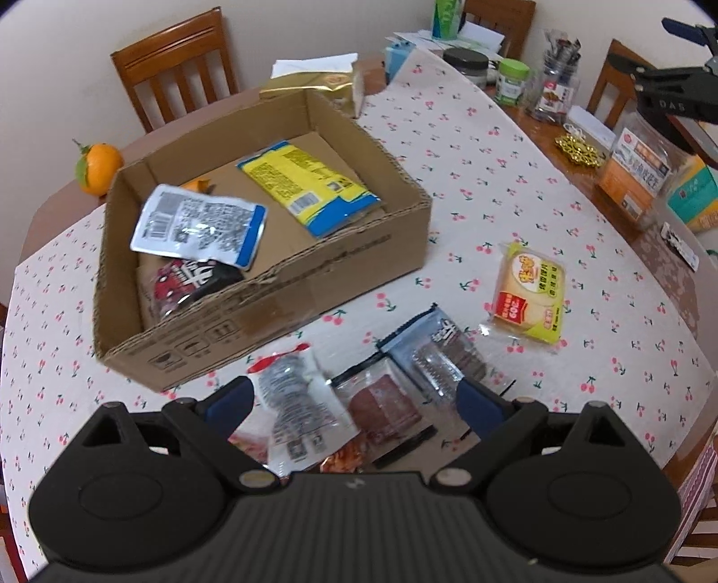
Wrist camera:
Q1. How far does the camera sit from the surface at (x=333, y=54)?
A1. 105.4 centimetres

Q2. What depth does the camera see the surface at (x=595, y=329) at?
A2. 24.1 centimetres

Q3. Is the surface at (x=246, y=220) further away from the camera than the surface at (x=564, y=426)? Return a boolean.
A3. true

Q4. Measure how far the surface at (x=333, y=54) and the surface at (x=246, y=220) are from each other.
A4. 118.5 centimetres

